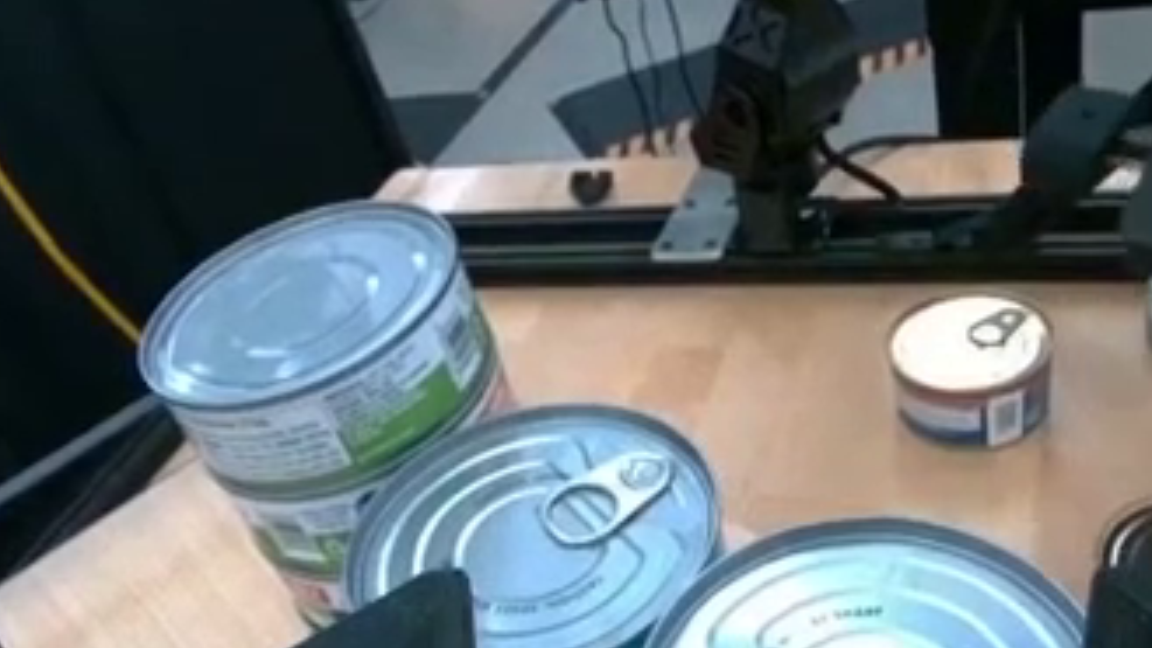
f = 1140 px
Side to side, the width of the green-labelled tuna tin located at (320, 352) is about 0.080 m.
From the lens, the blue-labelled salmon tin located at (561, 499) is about 0.265 m away.
